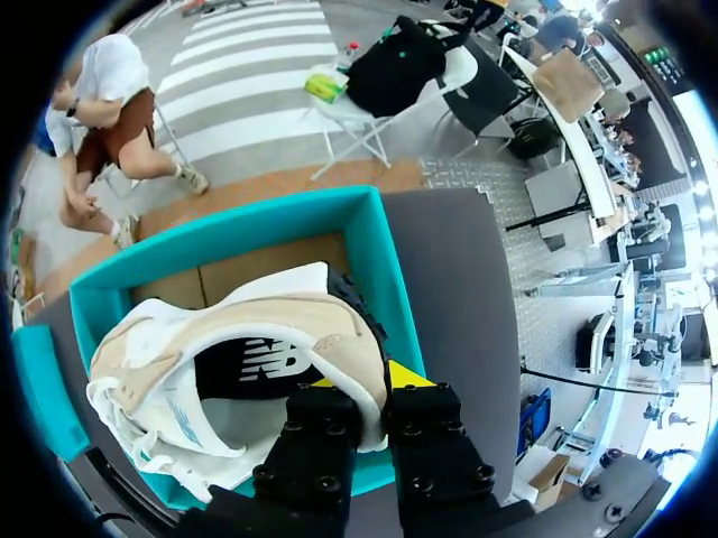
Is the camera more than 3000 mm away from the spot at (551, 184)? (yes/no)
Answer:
no
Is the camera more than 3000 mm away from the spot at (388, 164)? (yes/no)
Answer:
no
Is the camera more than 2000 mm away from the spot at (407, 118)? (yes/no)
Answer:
no
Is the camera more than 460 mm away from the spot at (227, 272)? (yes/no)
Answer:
no
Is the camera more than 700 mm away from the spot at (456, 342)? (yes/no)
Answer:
no
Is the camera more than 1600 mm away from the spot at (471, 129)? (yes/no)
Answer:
no
